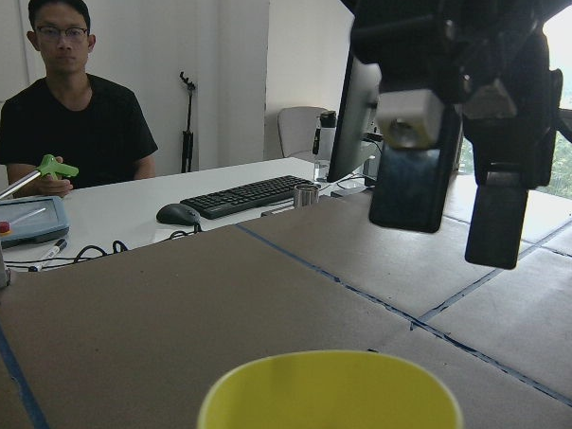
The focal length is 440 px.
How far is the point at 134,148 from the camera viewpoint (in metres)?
1.56

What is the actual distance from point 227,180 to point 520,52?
1.26 m

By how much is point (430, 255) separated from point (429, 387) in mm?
576

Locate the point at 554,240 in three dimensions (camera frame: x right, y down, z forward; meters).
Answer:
(0.516, 0.049, 0.839)

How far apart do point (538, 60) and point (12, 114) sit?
5.048ft

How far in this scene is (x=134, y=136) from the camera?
5.099 ft

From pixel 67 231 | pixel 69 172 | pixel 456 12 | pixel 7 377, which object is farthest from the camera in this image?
pixel 69 172

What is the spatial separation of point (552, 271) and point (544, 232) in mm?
190

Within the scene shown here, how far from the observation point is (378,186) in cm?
20.3

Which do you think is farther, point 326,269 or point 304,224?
point 304,224

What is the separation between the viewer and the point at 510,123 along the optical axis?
213mm

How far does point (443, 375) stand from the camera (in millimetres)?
463

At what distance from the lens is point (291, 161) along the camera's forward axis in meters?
1.72

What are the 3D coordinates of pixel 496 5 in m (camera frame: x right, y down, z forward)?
(0.078, -0.077, 0.161)

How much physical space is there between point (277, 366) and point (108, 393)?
0.913 feet

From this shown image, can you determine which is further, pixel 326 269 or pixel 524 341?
pixel 326 269

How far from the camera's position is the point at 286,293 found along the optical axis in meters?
0.61

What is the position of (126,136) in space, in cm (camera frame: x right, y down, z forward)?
(-55.5, -27.1, 154.0)

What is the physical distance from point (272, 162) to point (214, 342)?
4.051ft

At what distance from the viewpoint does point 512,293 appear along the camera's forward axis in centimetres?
63.8

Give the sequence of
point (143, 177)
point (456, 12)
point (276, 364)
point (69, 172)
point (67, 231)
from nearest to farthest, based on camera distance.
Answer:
point (456, 12) < point (276, 364) < point (67, 231) < point (69, 172) < point (143, 177)

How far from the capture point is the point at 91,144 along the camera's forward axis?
147.7cm
